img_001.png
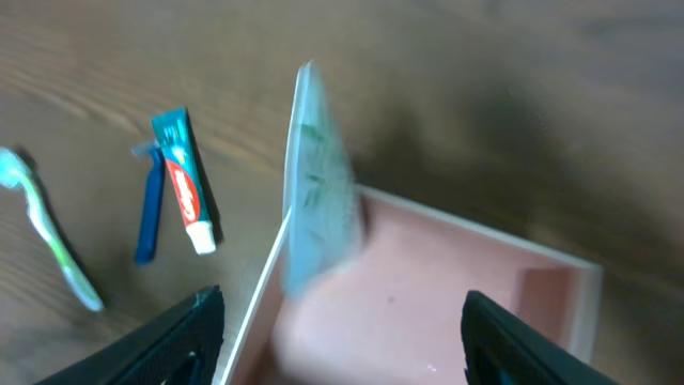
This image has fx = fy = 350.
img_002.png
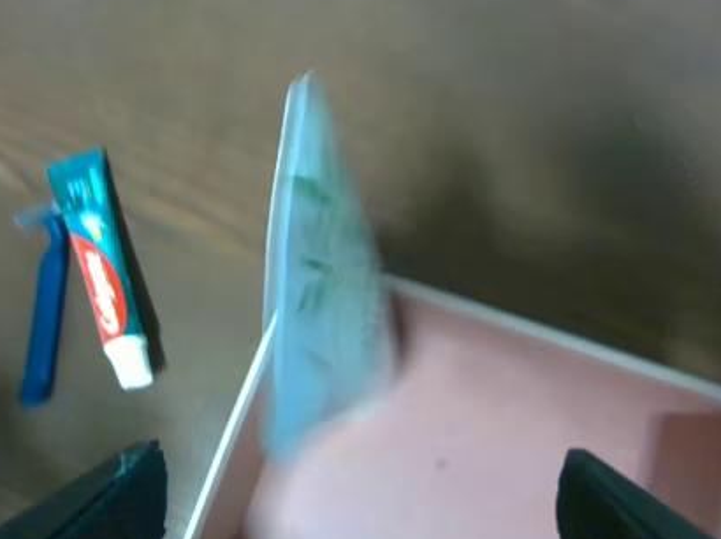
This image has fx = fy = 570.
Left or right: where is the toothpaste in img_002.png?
left
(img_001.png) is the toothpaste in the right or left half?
left
